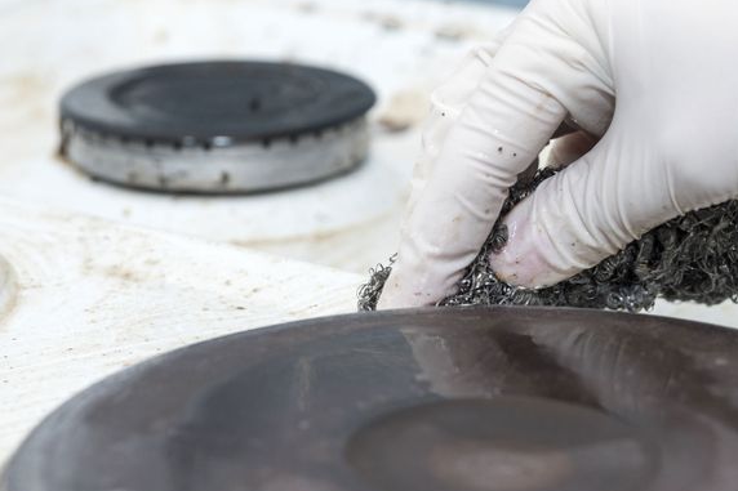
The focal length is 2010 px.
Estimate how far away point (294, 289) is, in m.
0.692
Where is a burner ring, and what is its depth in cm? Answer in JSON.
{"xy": [216, 125], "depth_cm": 92.9}
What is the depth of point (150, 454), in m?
0.535
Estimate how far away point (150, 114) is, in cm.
95.3
